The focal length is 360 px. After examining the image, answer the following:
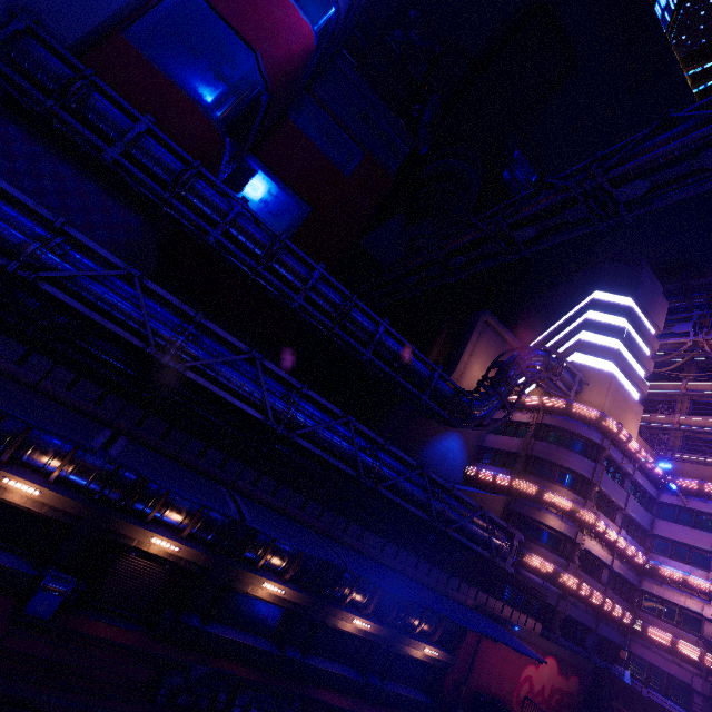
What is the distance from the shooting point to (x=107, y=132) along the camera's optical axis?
15.7m

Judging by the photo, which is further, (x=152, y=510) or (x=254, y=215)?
(x=254, y=215)

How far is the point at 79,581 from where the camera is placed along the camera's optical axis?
1252 cm

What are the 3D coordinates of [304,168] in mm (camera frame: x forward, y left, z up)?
(30422, 4421, 16019)

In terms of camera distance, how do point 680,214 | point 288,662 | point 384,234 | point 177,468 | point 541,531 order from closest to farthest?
point 177,468, point 288,662, point 541,531, point 384,234, point 680,214

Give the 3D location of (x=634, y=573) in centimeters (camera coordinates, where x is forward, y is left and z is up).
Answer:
(3011, -2357, -1839)

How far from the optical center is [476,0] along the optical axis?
160ft

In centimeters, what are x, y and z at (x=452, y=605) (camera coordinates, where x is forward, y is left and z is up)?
(1683, -455, -1181)

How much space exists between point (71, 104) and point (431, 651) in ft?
102

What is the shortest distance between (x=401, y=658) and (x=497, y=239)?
2362 cm

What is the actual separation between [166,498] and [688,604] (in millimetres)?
37773

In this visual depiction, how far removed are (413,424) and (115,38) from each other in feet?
99.4

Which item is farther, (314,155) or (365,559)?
(314,155)

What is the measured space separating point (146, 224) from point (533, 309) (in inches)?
1520

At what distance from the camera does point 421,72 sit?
50.6 m

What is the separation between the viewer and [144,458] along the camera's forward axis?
1079 cm

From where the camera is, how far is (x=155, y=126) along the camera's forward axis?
16266 mm

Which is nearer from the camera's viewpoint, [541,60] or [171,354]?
[171,354]

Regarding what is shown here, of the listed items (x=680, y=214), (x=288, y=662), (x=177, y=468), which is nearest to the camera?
(x=177, y=468)

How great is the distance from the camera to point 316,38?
24141 mm

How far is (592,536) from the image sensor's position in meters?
27.5

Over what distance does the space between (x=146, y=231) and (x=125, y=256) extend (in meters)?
1.58

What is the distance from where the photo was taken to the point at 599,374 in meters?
31.7
